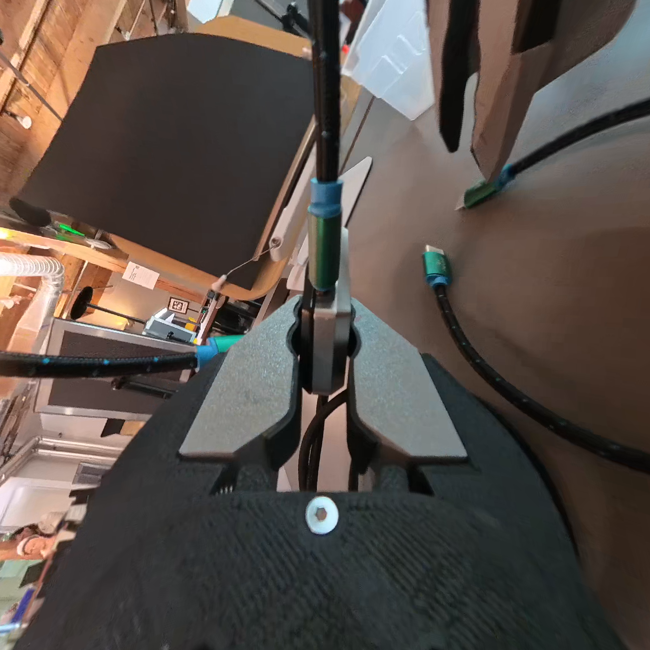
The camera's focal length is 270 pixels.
Q: Of the two, the spot at x=311, y=489 and the spot at x=83, y=292, which one is farther back?
A) the spot at x=83, y=292
B) the spot at x=311, y=489
A: A)
Q: Of the two, the spot at x=271, y=81 and the spot at x=19, y=551, which one is farther back?
A) the spot at x=19, y=551
B) the spot at x=271, y=81
A: A)
Q: Of the two, the spot at x=0, y=572 and the spot at x=351, y=13, which one is farther back?
A) the spot at x=0, y=572
B) the spot at x=351, y=13
A: A)
Q: Is the spot at x=1, y=112 less than 100 cm from the camera?
A) Yes
B) No
A: B)
Q: Report the point-to-point distance between the spot at x=271, y=81 and the spot at x=83, y=292.
A) 220 cm
B) 371 cm
C) 626 cm
A: B)
